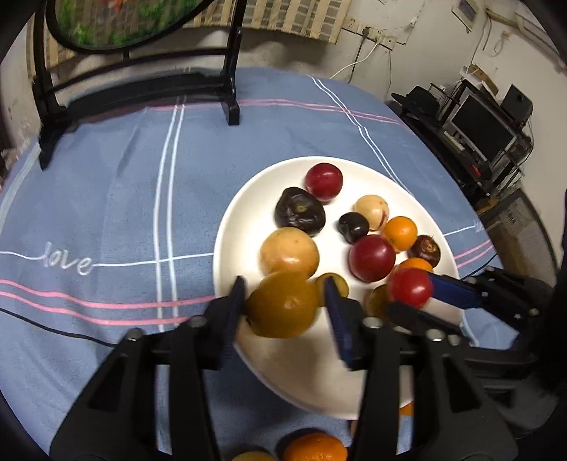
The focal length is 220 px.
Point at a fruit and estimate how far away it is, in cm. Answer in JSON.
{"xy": [282, 306], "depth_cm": 9.9}
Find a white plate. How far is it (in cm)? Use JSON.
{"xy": [302, 368], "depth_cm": 13.2}
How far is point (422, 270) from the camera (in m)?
0.13
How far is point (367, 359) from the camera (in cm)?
6.2
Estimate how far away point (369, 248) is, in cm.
17.0
